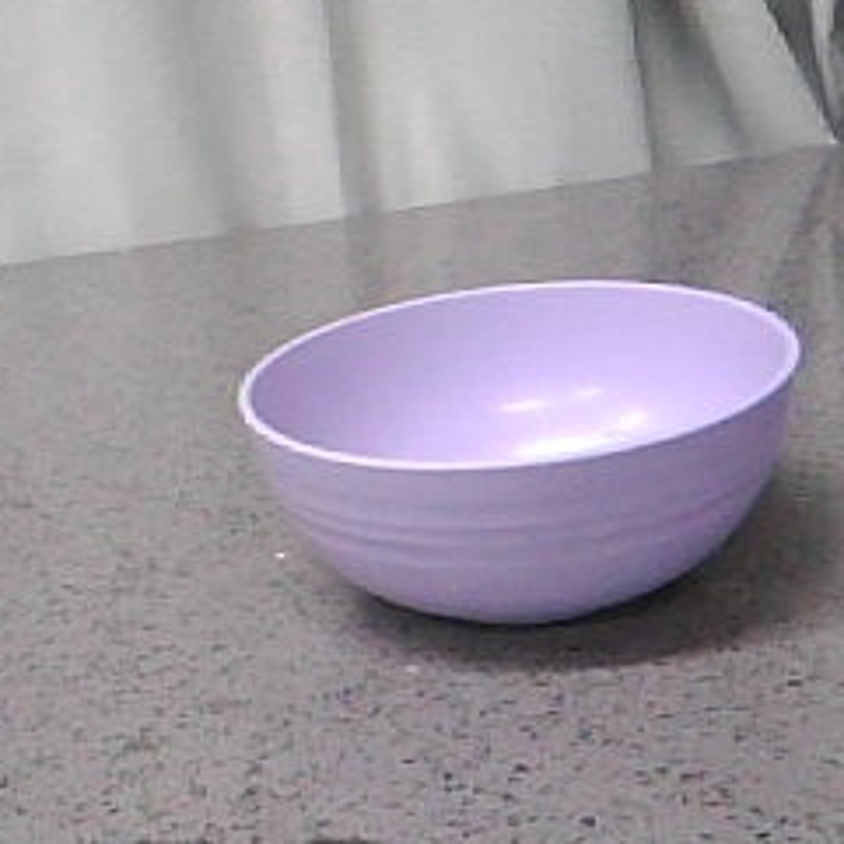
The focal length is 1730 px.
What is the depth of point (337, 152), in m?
0.842
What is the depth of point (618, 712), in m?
0.376
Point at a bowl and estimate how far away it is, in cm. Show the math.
Position in the image: (485, 513)
Edges: (257, 451), (779, 451)
Apparent size = 779 − 257 = 522 px
True size ≈ 11.7 cm
Depth = focal length × true size ÷ apparent size = 1730 × 11.7 ÷ 522 = 38.8 cm
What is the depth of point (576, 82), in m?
0.825
